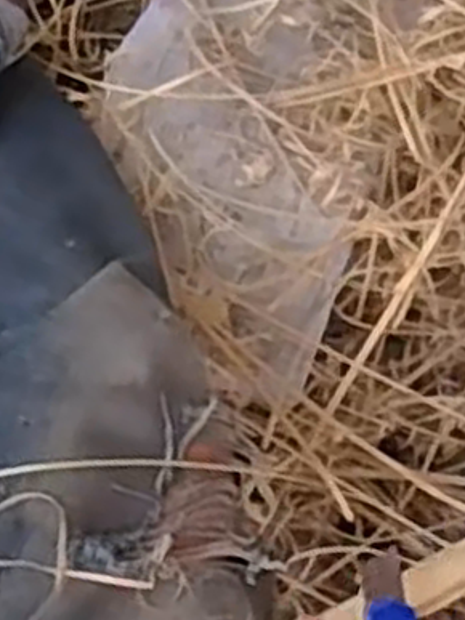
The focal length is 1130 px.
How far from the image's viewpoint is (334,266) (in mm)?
721

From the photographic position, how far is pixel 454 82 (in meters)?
0.760

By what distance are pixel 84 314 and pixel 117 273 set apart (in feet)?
0.112

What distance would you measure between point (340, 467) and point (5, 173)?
285mm

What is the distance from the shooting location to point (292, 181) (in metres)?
0.737

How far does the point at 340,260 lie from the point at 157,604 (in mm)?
311

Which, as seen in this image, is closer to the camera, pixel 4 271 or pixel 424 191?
pixel 4 271

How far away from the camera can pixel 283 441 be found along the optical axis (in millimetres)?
697

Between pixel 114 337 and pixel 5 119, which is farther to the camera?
pixel 5 119

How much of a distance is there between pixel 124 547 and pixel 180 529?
0.095 feet

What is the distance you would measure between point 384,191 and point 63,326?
29.3 centimetres

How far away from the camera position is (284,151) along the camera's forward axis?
0.741 meters

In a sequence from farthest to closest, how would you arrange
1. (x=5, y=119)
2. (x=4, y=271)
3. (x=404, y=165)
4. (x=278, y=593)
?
(x=404, y=165), (x=5, y=119), (x=4, y=271), (x=278, y=593)

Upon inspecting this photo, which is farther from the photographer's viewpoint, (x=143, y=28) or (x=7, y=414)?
(x=143, y=28)

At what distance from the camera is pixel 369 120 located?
74.5cm

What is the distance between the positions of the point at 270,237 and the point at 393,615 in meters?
0.310

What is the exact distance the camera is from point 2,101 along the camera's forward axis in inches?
27.19

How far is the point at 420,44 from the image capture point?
29.14 inches

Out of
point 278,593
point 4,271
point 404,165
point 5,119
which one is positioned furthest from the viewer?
point 404,165

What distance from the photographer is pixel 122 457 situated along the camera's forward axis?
486mm

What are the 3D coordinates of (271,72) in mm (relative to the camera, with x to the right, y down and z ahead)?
(27, -161, 759)

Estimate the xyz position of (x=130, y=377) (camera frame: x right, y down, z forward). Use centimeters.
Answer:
(-4.6, 3.0, 51.0)

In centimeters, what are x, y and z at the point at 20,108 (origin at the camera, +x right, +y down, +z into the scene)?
(-12.9, -12.3, 68.0)
